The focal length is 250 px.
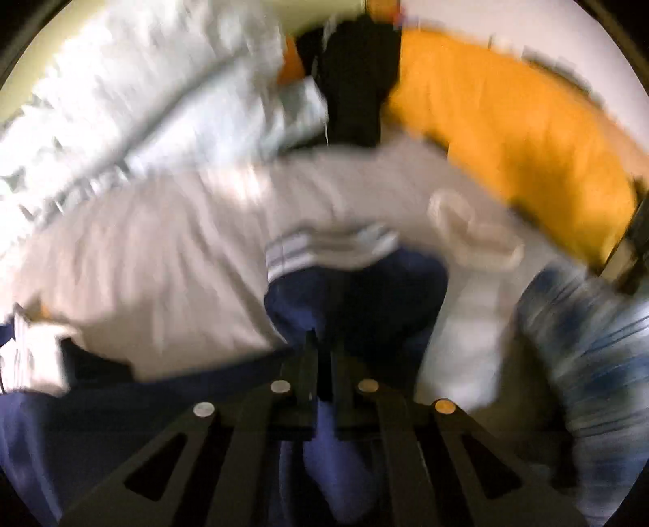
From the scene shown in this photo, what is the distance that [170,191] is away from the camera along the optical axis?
0.24 m

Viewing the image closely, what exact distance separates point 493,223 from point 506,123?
0.540 feet

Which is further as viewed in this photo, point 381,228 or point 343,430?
point 381,228

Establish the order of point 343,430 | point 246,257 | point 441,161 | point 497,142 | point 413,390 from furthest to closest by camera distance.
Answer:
1. point 441,161
2. point 497,142
3. point 246,257
4. point 413,390
5. point 343,430

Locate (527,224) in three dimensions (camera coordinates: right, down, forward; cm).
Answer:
(30.9, -7.3, 27.4)

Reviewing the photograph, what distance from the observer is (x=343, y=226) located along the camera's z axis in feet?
0.73

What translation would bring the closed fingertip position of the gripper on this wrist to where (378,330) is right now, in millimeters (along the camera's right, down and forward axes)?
(33, -2, 16)

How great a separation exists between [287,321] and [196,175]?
22.6cm

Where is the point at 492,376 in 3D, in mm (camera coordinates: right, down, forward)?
(127, 77, 142)

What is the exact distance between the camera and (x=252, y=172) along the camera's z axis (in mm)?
261

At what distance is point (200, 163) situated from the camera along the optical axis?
27.2cm

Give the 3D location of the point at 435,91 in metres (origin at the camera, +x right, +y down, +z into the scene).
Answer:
(0.194, -0.312, 0.309)

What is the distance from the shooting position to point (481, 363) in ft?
0.49

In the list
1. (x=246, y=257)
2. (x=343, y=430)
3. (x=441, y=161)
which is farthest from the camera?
(x=441, y=161)

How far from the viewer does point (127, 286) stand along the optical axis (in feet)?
0.55

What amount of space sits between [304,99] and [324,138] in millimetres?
77

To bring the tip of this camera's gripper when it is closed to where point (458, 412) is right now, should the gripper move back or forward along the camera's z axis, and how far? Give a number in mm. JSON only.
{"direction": "back", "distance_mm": 68}

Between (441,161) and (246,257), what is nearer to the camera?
(246,257)

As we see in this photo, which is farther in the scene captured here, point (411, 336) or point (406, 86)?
point (406, 86)

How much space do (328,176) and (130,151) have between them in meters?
0.27

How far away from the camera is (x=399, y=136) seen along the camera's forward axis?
0.38 metres

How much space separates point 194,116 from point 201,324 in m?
0.25

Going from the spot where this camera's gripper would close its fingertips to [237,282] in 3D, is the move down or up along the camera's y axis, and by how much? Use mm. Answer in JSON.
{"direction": "up", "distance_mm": 30}

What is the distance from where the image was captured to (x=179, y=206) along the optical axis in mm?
227

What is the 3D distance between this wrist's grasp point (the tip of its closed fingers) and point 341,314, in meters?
0.02

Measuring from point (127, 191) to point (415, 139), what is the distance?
0.47 m

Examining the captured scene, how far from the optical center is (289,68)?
308mm
